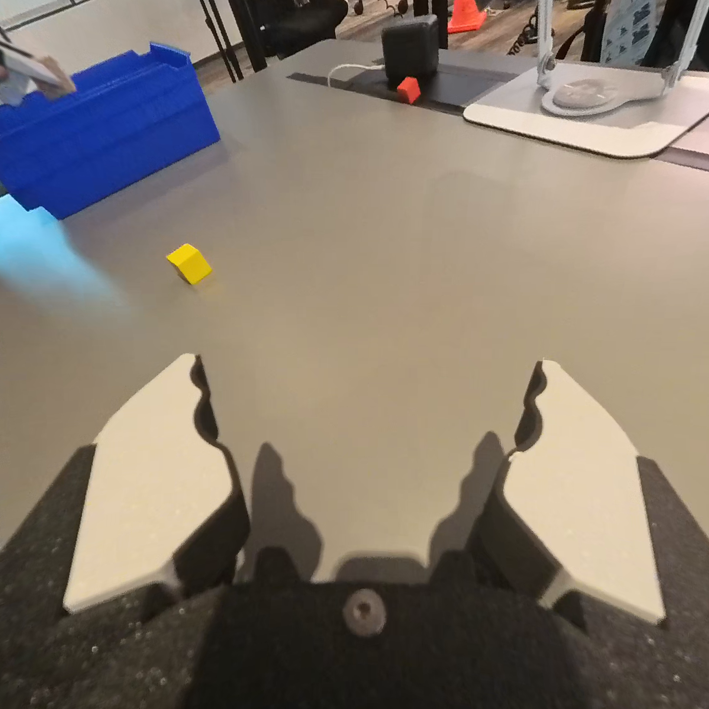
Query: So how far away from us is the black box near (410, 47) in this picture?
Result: 52.4 cm
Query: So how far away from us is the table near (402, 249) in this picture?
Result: 31.5 cm
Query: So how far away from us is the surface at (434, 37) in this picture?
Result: 52.3 cm
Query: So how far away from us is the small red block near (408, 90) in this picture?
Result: 49.2 cm
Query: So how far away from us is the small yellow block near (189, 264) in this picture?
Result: 34.1 cm
